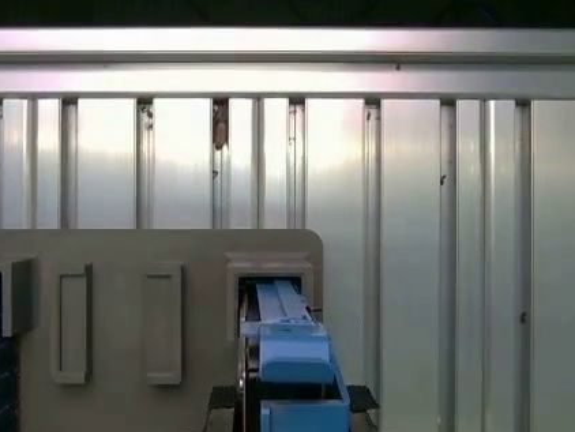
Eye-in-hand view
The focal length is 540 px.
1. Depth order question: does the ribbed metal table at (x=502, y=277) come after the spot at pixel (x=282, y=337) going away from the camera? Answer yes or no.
Yes.
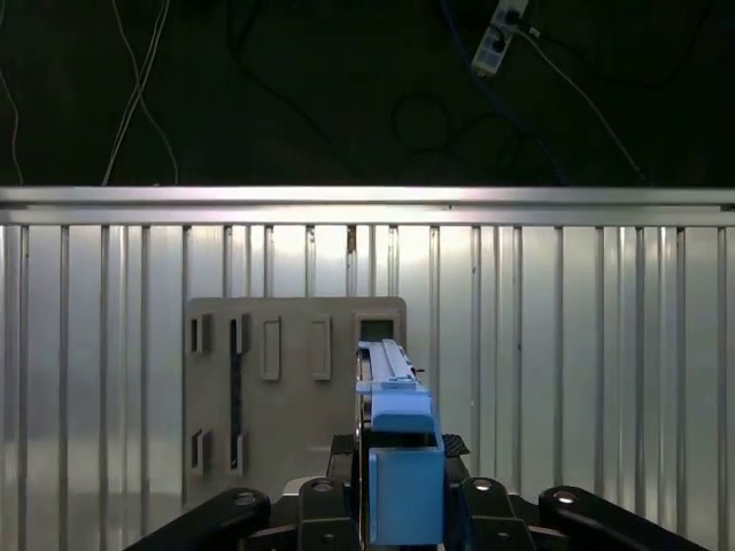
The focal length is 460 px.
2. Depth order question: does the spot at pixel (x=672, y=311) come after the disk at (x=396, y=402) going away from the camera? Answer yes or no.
Yes.
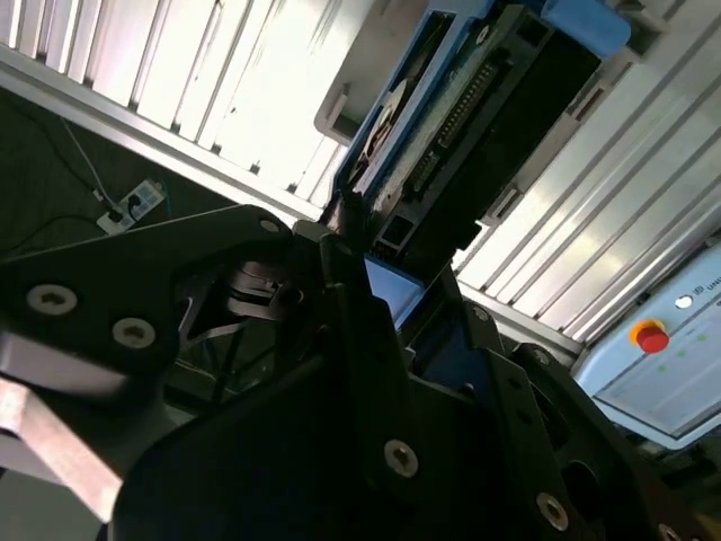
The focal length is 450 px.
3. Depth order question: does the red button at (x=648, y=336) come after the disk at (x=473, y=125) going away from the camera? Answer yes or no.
Yes.
